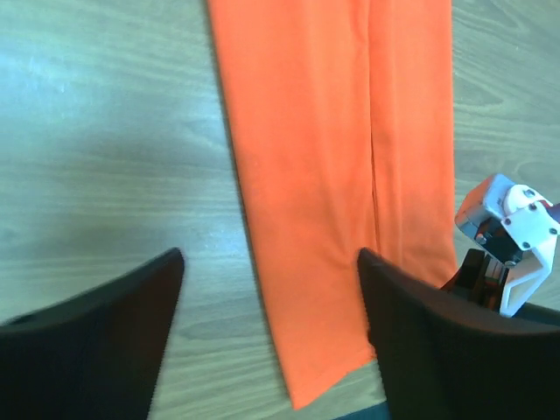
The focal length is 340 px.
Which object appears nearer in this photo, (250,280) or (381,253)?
(250,280)

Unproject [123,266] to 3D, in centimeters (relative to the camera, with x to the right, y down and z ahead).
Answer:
(-9.4, 3.1, 20.2)

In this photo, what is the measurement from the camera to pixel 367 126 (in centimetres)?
26.7

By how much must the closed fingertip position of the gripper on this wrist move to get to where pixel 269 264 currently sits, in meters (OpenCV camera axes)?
(-0.003, 0.020, 0.099)

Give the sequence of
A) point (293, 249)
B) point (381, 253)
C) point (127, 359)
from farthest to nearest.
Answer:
point (381, 253) → point (293, 249) → point (127, 359)

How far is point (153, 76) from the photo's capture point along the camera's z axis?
0.19 meters

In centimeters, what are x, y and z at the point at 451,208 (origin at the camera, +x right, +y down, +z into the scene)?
(16.7, -0.6, 33.8)

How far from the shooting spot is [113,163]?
18.9 centimetres

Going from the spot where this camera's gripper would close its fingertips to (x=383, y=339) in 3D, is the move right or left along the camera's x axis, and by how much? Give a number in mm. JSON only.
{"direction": "right", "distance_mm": 40}

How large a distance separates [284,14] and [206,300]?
194 millimetres

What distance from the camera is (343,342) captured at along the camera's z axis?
296mm

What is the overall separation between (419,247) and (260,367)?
183 millimetres

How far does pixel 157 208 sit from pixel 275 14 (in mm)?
141

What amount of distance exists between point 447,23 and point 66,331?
0.34m

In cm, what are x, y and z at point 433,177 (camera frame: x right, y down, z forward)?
(14.2, -3.6, 32.1)

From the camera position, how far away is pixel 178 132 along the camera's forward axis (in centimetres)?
20.3

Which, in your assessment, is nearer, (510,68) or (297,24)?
(297,24)

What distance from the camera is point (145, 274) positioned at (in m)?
0.11

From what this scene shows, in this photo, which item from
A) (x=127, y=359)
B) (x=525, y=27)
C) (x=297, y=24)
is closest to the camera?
(x=127, y=359)

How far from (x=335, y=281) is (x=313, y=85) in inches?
6.01

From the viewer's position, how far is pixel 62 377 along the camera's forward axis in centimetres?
7.0

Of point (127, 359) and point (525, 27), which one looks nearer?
point (127, 359)

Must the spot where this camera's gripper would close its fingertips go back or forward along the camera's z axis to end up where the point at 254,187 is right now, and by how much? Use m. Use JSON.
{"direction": "forward", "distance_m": 0.081}

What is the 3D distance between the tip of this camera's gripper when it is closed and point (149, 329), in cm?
5.7

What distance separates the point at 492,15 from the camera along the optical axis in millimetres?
316

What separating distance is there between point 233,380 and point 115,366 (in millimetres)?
186

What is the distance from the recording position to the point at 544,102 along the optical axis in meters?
0.39
